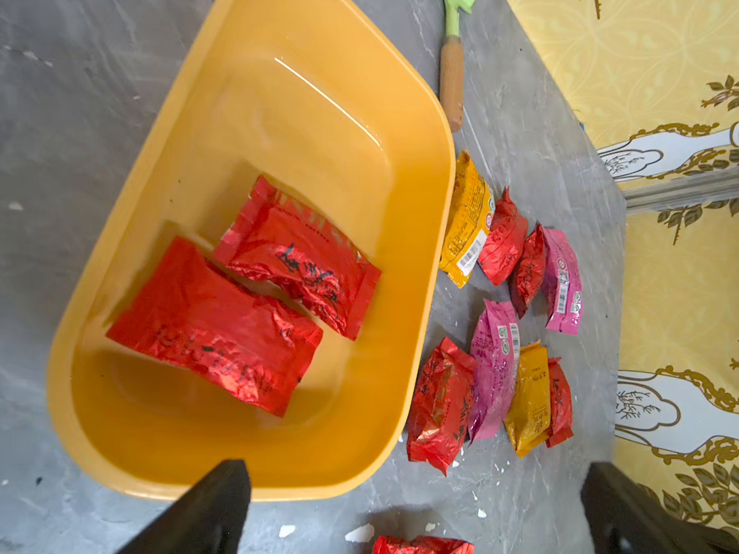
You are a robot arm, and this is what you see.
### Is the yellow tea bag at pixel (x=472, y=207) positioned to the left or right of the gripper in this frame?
Right, as far as I can tell.

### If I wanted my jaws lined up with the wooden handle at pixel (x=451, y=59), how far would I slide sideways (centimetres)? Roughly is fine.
About 4 cm to the right, I think.

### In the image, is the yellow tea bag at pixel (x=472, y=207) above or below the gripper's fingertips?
The yellow tea bag at pixel (x=472, y=207) appears above the gripper's fingertips in the image.

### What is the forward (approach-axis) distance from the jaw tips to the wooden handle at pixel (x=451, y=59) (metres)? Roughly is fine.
0.34 m forward.

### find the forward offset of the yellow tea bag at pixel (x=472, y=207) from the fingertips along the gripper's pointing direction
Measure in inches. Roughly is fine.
10 in from the fingertips.

